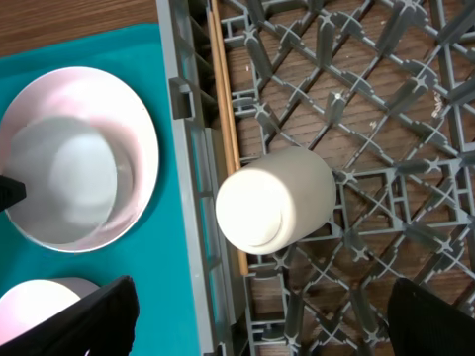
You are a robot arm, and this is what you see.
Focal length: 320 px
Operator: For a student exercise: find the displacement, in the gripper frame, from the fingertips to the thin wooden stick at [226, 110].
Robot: Left: 3.3 cm, up: 0.6 cm, forward: 21.4 cm
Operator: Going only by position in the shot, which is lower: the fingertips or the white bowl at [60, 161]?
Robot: The fingertips
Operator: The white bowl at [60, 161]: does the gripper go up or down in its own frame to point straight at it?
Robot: Down
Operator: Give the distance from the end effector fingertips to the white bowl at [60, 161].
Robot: 32.5 cm
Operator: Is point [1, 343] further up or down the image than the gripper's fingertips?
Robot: Down
